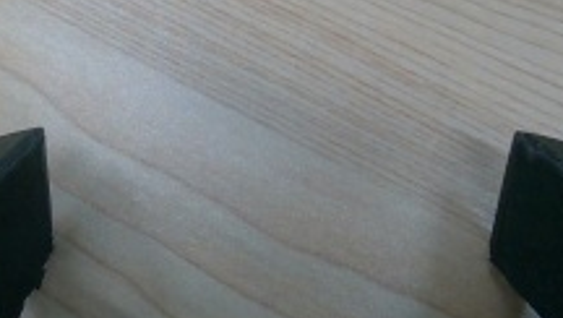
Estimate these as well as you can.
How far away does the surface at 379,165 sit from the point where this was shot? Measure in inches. 4.5 in
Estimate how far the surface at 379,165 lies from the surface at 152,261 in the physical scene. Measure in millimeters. 47 mm
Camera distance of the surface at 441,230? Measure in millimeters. 109 mm
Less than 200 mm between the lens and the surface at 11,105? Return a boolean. True
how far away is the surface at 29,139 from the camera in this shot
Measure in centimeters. 8.2 cm
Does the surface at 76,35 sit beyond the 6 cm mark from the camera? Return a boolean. True
